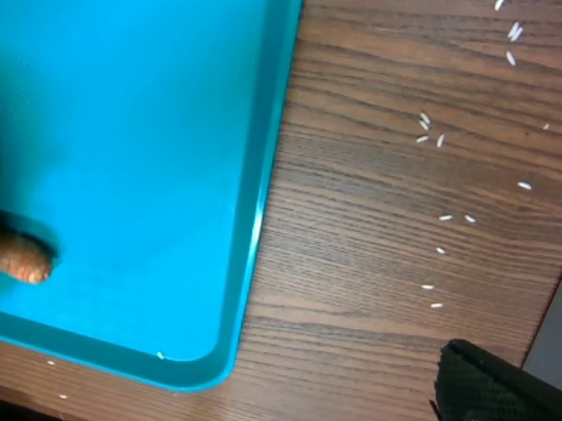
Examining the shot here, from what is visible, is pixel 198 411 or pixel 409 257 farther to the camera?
pixel 198 411

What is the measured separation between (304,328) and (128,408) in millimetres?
183

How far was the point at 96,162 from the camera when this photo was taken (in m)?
0.26

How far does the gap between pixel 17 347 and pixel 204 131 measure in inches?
10.45

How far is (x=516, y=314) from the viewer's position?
0.28m

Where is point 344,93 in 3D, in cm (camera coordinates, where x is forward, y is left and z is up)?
(23.0, -3.0, 5.7)

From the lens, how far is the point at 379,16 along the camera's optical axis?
21.1 centimetres

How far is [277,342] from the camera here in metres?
0.32

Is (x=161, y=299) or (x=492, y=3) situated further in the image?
(x=161, y=299)

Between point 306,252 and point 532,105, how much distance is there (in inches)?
5.24

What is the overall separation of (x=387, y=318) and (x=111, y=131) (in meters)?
0.20

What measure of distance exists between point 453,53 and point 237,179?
121 millimetres

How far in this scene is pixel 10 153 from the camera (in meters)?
0.27

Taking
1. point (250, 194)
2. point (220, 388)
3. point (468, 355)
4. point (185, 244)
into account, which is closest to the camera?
point (468, 355)

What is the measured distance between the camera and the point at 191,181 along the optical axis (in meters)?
0.26

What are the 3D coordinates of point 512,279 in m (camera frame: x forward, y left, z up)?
(0.270, -0.122, -0.037)

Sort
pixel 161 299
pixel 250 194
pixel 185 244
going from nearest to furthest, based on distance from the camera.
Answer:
pixel 250 194 < pixel 185 244 < pixel 161 299

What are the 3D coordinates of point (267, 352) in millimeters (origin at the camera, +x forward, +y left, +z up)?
(324, 10, -97)

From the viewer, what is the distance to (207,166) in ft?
0.84

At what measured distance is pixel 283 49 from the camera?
0.21m

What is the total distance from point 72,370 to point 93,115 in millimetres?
231

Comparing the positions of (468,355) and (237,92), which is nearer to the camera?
(468,355)

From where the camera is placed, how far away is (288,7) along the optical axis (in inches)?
7.82
